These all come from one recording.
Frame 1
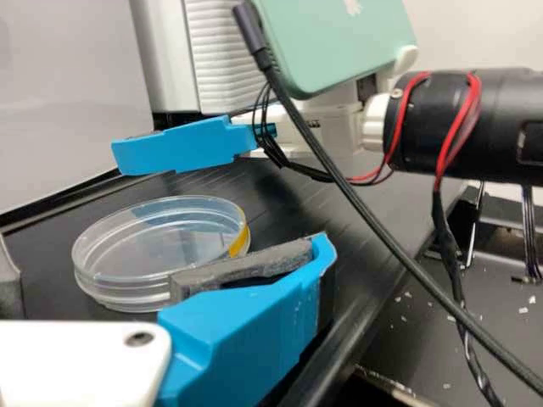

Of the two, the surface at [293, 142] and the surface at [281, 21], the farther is the surface at [293, 142].
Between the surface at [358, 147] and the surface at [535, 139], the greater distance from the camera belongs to the surface at [358, 147].
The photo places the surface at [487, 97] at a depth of 170 mm.
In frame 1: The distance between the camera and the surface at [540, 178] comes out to 167 mm.
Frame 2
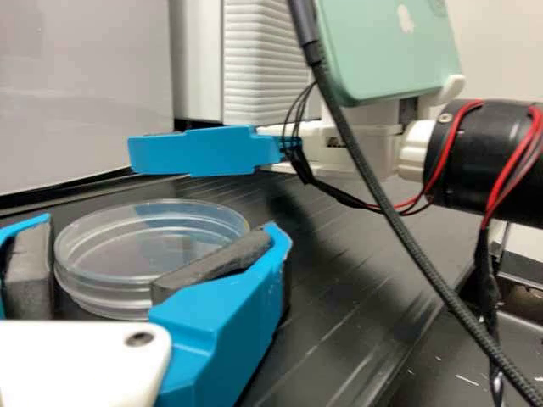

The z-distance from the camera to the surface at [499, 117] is 168 mm.
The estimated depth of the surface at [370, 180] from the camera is 131 mm.
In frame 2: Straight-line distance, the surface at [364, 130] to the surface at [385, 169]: 24 mm.
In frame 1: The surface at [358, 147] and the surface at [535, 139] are 89 mm apart.
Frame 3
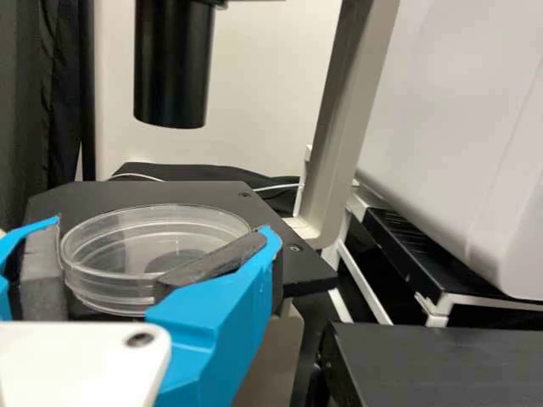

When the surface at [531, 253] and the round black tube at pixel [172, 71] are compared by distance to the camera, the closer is the round black tube at pixel [172, 71].
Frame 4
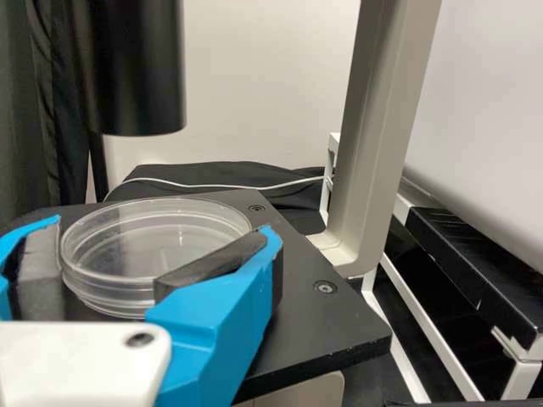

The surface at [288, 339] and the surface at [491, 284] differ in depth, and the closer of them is the surface at [288, 339].
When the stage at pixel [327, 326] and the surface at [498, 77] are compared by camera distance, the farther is the surface at [498, 77].
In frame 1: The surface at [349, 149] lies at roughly 226 mm from the camera.
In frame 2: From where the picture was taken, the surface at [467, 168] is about 172 mm away.
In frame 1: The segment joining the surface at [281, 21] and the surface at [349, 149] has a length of 94 mm.
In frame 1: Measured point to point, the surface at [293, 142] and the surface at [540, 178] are 135 mm apart.
